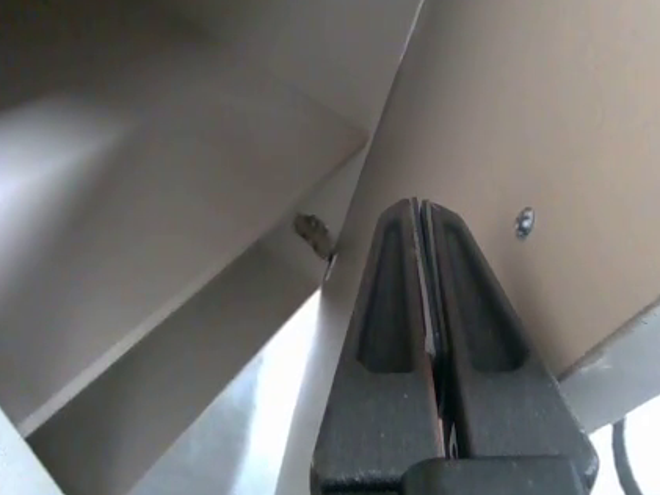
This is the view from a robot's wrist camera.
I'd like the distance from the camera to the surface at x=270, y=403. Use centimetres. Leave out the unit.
71.8
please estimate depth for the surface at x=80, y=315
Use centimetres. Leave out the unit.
34.4
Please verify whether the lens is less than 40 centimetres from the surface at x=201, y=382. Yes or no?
No
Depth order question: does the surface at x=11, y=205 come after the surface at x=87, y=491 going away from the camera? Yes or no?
No
